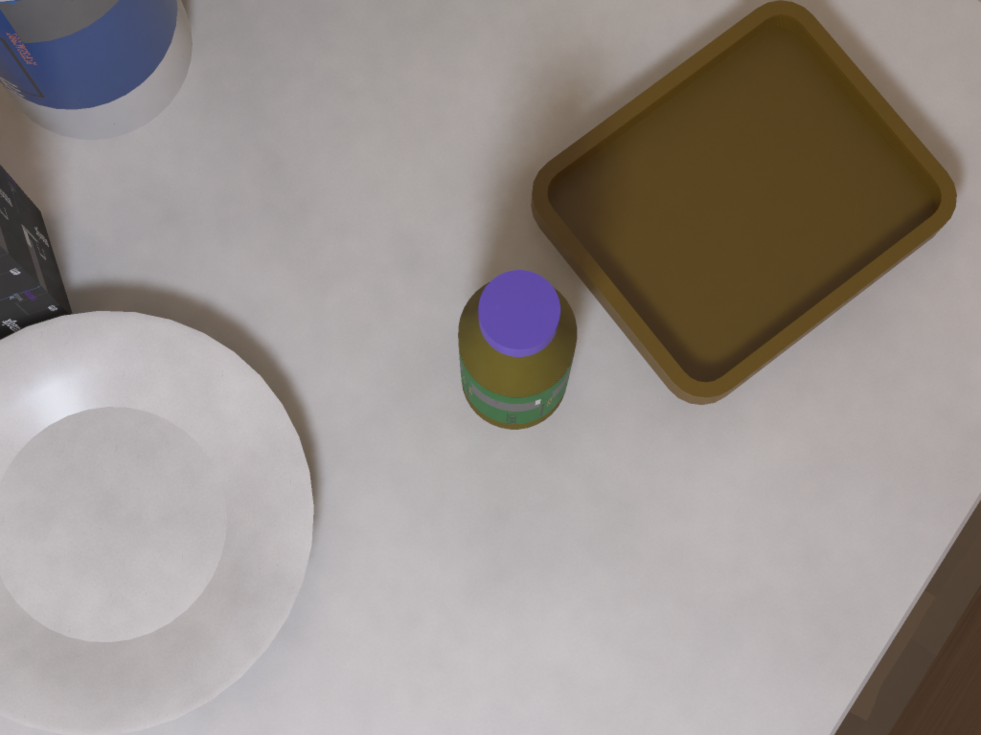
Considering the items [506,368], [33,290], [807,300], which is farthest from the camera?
[807,300]

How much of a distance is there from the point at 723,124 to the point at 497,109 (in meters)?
0.10

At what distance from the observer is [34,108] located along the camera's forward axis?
30.36 inches

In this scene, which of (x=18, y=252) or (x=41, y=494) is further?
(x=41, y=494)

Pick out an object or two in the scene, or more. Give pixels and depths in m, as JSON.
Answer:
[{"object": "plate", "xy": [139, 522], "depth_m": 0.761}]

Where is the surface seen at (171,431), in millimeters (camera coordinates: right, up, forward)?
(-137, -27, 769)

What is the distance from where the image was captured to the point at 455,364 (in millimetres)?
779

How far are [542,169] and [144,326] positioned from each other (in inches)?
7.28

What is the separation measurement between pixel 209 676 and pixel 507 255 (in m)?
0.22

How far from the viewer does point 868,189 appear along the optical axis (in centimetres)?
79.2

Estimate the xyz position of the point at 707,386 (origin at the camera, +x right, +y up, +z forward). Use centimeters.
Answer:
(9.2, -0.8, 76.0)

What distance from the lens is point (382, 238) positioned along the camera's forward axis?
2.594ft

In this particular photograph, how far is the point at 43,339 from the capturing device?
0.76m

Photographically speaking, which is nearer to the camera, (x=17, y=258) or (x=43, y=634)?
(x=17, y=258)

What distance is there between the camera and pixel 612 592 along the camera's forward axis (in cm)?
76.0

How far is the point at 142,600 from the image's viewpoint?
2.476 feet

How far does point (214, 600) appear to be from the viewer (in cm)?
75.2

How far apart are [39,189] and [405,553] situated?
0.23 metres
